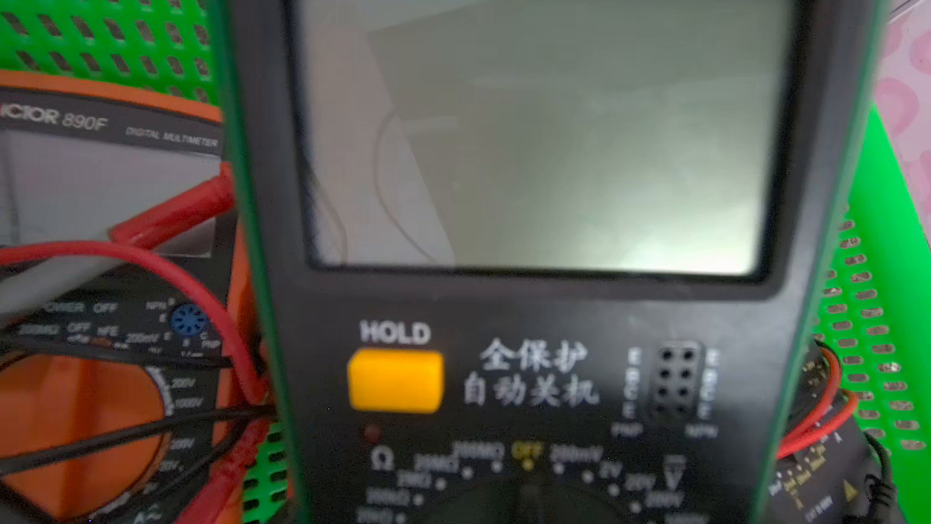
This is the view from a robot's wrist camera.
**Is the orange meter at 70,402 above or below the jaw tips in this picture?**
above

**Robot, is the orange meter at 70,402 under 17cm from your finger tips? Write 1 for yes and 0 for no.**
1

